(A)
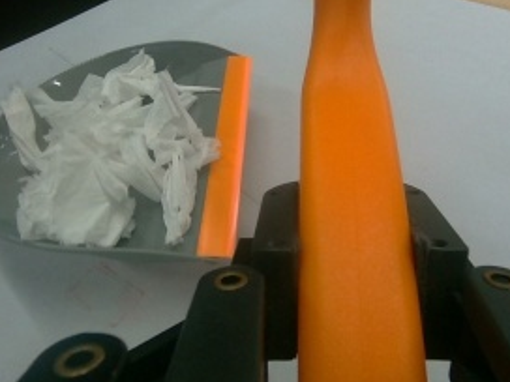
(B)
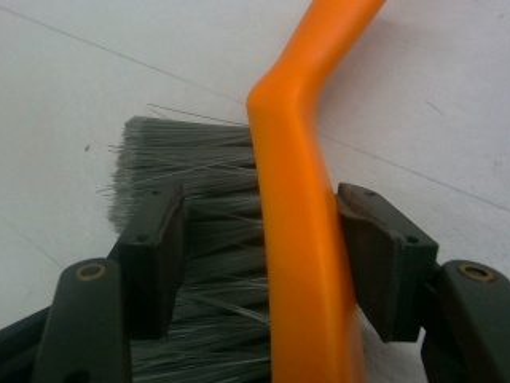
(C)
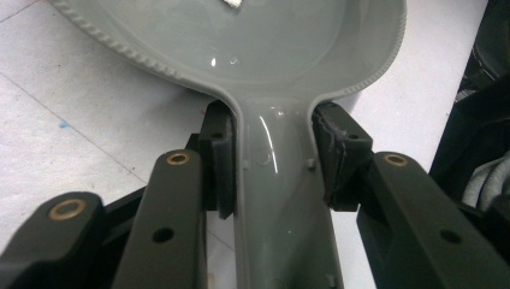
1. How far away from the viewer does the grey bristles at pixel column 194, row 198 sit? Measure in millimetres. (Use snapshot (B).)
113 millimeters
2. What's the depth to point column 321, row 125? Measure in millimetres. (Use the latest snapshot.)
90 millimeters
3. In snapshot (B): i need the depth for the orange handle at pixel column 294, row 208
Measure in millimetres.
88 millimeters
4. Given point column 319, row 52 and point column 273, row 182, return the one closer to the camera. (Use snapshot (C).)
Point column 273, row 182
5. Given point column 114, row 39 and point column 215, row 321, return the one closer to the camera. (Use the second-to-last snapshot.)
Point column 215, row 321
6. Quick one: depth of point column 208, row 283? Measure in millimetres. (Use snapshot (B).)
100 millimeters
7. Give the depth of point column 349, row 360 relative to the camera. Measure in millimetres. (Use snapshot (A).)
69 millimeters
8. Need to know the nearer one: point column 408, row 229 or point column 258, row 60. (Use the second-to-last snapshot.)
Point column 408, row 229
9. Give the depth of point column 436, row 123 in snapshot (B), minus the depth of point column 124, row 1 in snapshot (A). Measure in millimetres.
-387 millimeters
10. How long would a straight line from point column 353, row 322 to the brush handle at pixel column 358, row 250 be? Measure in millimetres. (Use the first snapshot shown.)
15 millimeters
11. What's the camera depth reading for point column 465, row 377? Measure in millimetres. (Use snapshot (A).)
69 millimeters
